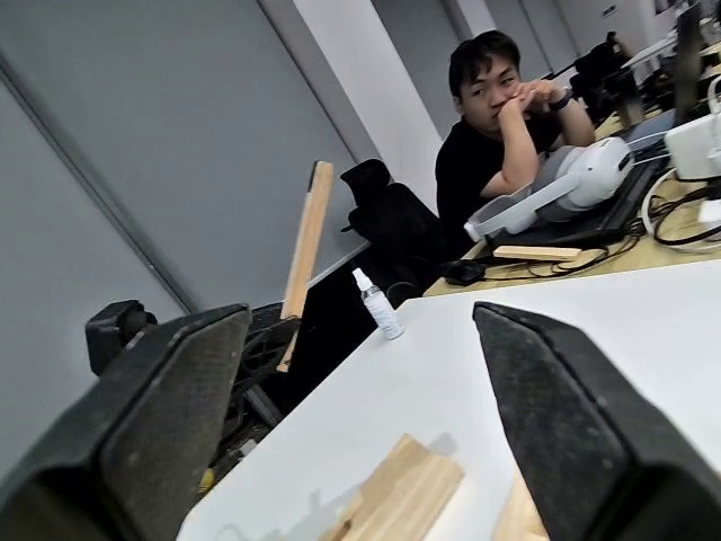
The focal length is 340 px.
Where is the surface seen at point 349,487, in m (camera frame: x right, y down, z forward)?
(-0.011, 0.208, 0.362)

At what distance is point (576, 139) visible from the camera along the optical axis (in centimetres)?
100.5

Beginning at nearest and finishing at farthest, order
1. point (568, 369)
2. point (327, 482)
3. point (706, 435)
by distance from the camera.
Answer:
point (568, 369) → point (706, 435) → point (327, 482)

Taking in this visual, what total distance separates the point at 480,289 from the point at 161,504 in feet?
1.997

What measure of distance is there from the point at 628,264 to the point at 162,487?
21.17 inches

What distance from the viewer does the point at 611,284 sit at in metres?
0.402

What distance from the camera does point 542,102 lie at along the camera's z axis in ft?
3.138

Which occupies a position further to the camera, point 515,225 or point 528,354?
point 515,225

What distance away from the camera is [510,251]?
59.0cm

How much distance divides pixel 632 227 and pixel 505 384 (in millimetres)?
558

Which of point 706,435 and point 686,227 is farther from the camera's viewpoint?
point 686,227

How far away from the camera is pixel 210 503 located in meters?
0.489

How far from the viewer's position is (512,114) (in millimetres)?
928

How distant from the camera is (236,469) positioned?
1.739ft

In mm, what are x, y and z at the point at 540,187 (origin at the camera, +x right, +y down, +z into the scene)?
(310, -178, 591)

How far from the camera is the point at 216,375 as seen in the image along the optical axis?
79mm

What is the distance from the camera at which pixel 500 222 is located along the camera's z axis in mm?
657

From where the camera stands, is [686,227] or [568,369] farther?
[686,227]

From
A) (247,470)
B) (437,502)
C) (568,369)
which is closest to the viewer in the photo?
(568,369)

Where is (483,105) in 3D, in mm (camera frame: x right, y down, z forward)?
(354, -530, 981)

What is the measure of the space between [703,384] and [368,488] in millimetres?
284

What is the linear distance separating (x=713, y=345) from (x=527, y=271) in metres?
0.312

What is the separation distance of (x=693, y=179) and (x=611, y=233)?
0.110m
